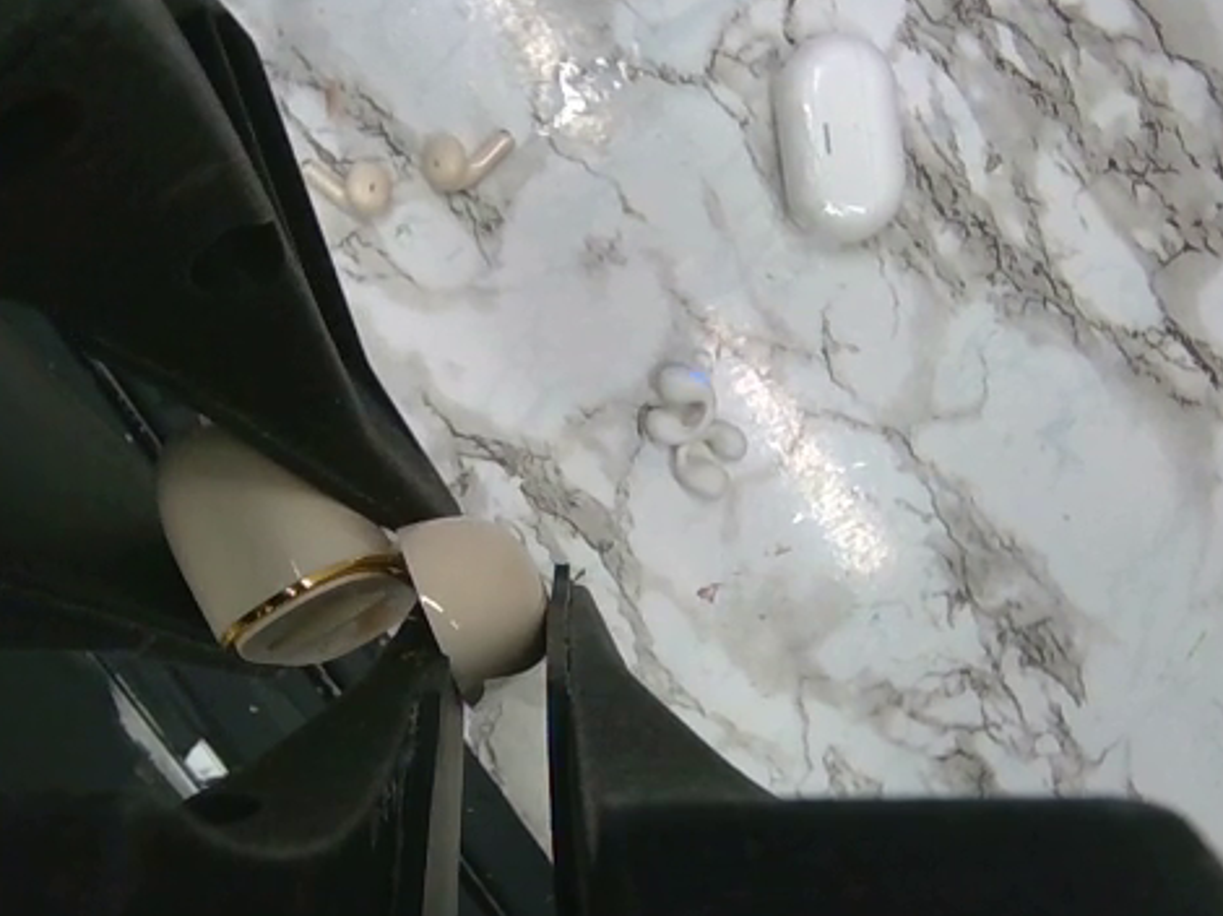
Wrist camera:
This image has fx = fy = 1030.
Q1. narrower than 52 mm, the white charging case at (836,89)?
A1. yes

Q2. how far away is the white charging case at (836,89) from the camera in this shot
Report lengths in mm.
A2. Somewhere near 330 mm.

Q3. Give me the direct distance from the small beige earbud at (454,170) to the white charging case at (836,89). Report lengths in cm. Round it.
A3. approx 13 cm

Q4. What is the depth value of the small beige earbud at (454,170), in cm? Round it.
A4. I'd say 35 cm.

